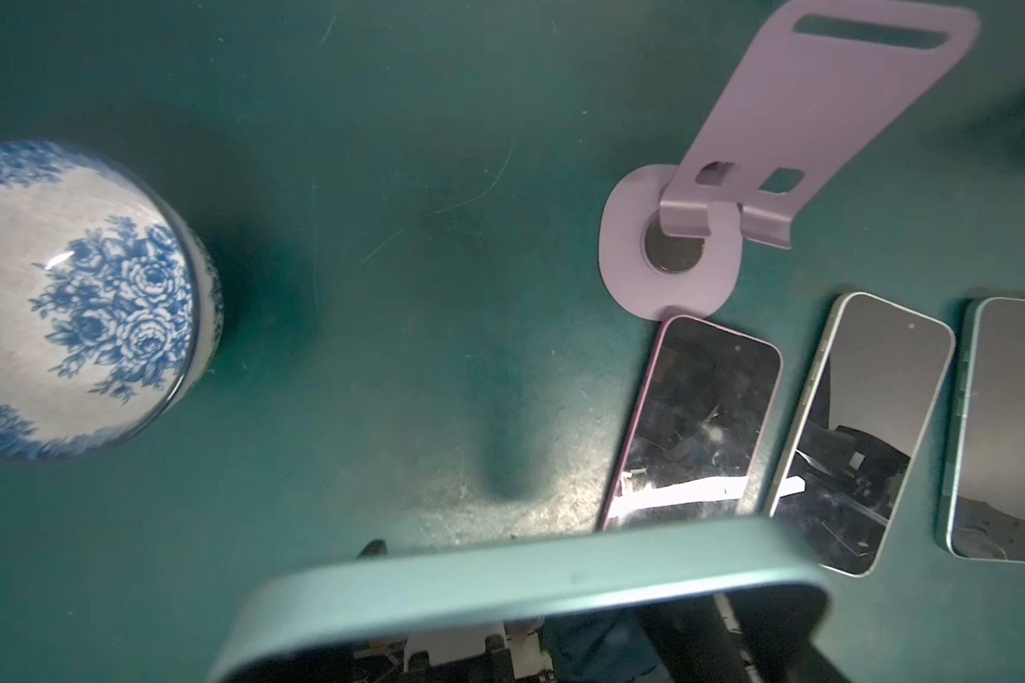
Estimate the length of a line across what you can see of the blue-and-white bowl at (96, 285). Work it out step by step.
Real span ~ 11.0 cm
Edges: (96, 156), (96, 448)
Span in pixels = 448 - 156 = 292 px
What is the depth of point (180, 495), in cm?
21.5
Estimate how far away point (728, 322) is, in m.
0.236
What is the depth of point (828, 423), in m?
0.236
